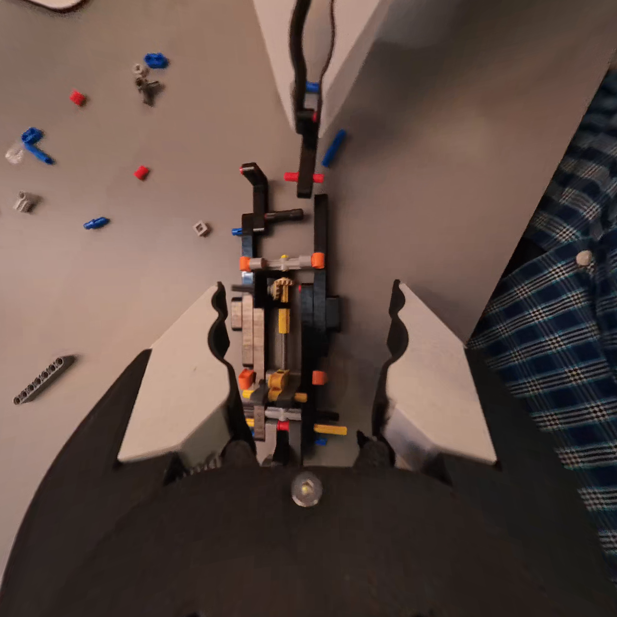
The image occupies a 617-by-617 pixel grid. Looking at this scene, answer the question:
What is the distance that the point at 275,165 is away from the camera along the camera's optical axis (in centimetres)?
17.9

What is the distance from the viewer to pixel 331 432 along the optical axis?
16.1 cm

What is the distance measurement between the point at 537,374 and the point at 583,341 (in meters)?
0.031

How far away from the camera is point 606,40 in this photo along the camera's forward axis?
5.93 inches

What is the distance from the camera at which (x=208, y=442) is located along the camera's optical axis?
2.61 inches

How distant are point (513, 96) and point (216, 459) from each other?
0.798 ft

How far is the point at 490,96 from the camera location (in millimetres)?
160

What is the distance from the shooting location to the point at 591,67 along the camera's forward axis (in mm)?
152

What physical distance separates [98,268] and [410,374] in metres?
0.230

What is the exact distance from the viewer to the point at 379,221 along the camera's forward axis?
16.9cm

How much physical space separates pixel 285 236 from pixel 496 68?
0.542ft

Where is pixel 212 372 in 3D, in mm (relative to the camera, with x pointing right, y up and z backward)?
(-29, -19, -79)

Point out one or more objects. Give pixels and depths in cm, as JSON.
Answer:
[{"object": "grey holed beam", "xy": [43, 379], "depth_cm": 19.3}, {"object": "long black lego chassis", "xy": [283, 320], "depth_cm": 16.7}]

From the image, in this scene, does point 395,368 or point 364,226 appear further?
point 364,226

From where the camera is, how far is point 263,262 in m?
0.166

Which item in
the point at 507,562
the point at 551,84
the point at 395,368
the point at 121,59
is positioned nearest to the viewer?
the point at 507,562

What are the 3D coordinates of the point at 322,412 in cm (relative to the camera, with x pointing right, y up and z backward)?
(0.9, -6.6, -16.5)

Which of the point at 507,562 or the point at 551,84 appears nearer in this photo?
the point at 507,562
